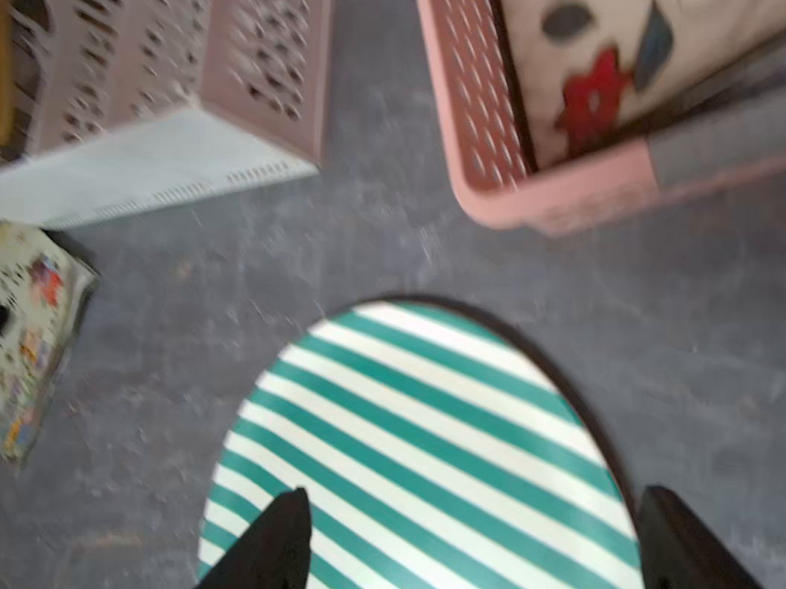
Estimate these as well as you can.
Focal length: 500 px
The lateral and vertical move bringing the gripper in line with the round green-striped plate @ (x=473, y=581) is 0.2 centimetres right and 14.3 centimetres down.
